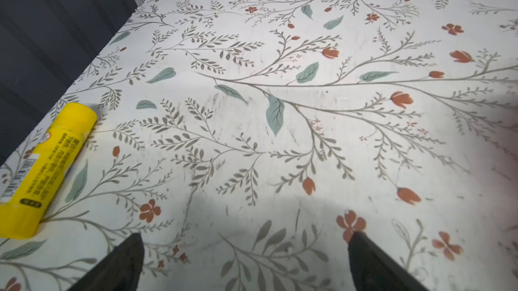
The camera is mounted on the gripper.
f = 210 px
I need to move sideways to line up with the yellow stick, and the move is 14.2 cm to the left.
